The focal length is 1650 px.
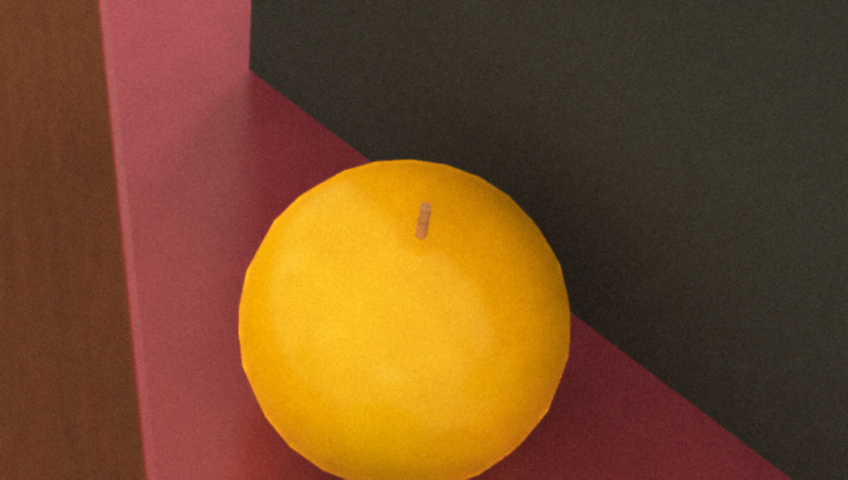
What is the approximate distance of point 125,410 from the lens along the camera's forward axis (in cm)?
143.9

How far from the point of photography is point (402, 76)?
1.398ft

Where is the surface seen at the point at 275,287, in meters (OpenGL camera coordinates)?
(-0.033, -0.010, -0.363)

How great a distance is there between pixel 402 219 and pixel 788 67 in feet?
0.29

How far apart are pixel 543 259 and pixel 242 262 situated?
99mm

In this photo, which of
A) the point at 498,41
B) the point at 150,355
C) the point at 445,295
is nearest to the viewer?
the point at 445,295

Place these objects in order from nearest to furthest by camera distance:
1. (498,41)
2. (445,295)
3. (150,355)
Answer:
(445,295)
(498,41)
(150,355)

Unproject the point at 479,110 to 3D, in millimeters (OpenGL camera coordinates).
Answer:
(14, 32, -412)

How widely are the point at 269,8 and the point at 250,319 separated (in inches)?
4.46

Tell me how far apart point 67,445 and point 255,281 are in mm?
1089

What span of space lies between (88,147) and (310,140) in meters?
1.18

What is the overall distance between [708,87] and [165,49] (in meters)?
0.19

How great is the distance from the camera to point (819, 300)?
368mm

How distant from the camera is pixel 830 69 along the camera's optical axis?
325 mm

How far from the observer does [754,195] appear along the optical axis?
14.25 inches

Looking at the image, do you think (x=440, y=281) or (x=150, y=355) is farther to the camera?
(x=150, y=355)

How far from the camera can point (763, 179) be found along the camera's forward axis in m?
0.36

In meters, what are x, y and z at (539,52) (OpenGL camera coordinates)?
(0.027, 0.044, -0.383)

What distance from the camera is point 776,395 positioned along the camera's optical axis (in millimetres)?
399

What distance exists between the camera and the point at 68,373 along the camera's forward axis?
145.4 cm

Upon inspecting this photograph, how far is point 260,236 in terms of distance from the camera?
1.450 ft

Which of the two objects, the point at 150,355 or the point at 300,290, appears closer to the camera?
the point at 300,290

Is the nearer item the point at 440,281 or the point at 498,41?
the point at 440,281
